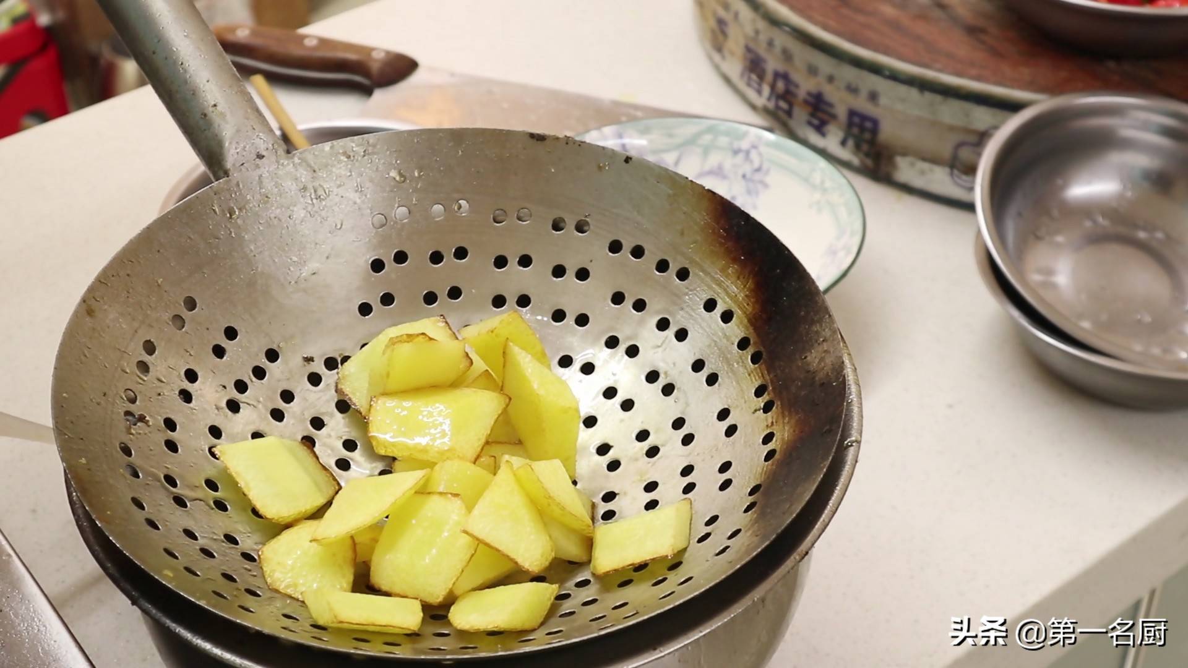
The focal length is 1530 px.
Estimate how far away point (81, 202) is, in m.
0.832
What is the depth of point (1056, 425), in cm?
72.4
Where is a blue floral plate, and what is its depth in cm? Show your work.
Pixel: (758, 182)
Opposite edges: (592, 130), (862, 237)
Size in the image = √((862 − 592)² + (237 − 130)²) = 290 px
Physical size ≈ 15.0 cm
Depth = focal length × physical size / size in the image = 1530 × 15.0 / 290 = 79.1 cm
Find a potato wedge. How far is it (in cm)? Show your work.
Pixel: (434, 422)
Opposite edges: (367, 430), (503, 410)
Size in the image = √((503 − 367)² + (430 − 410)²) = 137 px
Physical size ≈ 5.4 cm
Depth = focal length × physical size / size in the image = 1530 × 5.4 / 137 = 60.3 cm
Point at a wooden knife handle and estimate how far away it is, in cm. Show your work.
Pixel: (312, 57)
Opposite edges: (219, 43), (409, 74)
Size in the image = √((409 − 219)² + (74 − 43)²) = 193 px
Physical size ≈ 11.3 cm
Depth = focal length × physical size / size in the image = 1530 × 11.3 / 193 = 89.6 cm
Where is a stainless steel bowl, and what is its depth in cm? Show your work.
Pixel: (309, 131)
Opposite edges: (157, 212), (418, 126)
Size in the image = √((418 − 157)² + (212 − 126)²) = 275 px
Physical size ≈ 14.5 cm
Depth = focal length × physical size / size in the image = 1530 × 14.5 / 275 = 80.7 cm
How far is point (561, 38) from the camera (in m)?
0.954
